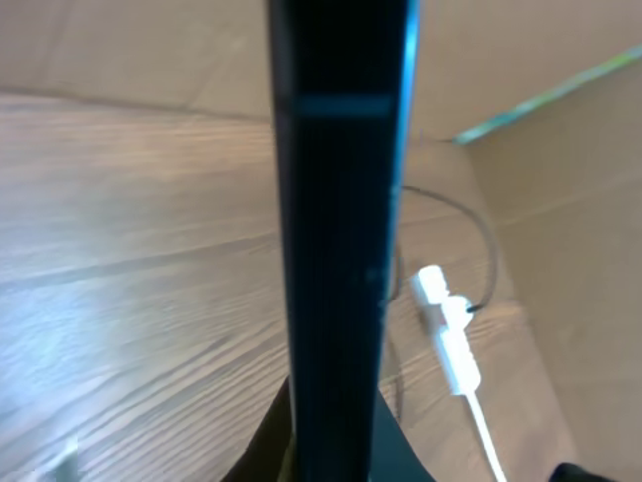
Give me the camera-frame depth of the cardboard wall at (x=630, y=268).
84.2 centimetres
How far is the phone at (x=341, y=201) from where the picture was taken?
4.6 centimetres
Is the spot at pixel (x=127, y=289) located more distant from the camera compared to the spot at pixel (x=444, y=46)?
no
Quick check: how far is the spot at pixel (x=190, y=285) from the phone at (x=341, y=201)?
41.4 centimetres
